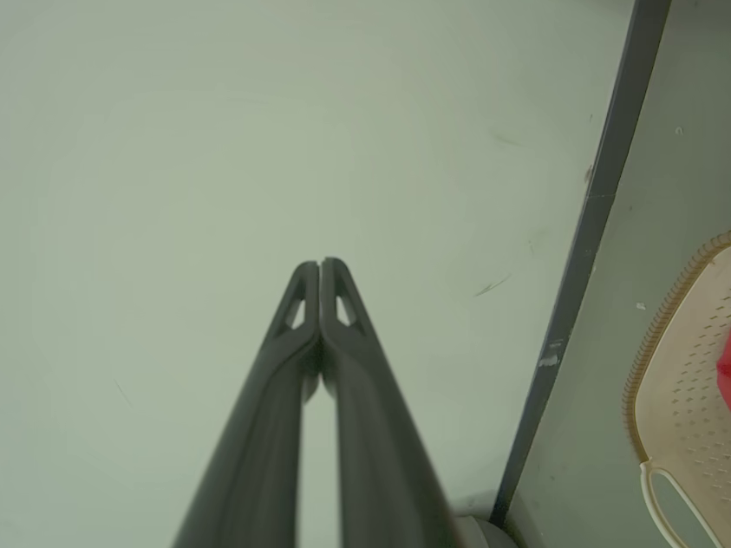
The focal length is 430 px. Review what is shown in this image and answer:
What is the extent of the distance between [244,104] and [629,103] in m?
0.484

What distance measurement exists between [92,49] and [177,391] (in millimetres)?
565

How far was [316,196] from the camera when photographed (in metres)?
0.565

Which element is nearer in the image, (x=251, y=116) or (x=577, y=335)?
(x=251, y=116)

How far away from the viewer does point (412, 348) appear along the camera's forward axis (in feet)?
2.583

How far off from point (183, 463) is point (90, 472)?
193 millimetres

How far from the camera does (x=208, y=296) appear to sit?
2.066 ft

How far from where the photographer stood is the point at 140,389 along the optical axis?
714mm

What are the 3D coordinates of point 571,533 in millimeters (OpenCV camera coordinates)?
(395, 504, 900)

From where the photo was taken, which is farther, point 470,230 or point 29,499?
point 29,499

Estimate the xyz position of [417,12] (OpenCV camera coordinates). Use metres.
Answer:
(0.056, -0.281, 0.458)

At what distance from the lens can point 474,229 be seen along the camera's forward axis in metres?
0.654

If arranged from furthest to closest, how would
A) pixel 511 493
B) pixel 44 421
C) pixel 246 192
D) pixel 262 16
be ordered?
pixel 511 493
pixel 44 421
pixel 246 192
pixel 262 16

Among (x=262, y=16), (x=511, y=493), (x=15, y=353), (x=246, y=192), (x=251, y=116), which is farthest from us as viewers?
(x=511, y=493)

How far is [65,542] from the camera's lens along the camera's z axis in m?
0.972

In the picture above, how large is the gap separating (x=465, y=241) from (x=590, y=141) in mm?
205

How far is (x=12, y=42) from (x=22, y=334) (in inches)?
17.07

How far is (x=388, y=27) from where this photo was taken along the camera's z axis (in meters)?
0.460

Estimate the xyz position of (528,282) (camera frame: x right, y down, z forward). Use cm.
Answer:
(26.2, 1.2, 74.5)

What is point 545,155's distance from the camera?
23.84 inches

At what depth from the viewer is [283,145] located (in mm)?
512

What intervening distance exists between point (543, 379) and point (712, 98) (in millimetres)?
564

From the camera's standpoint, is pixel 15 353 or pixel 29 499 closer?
pixel 15 353
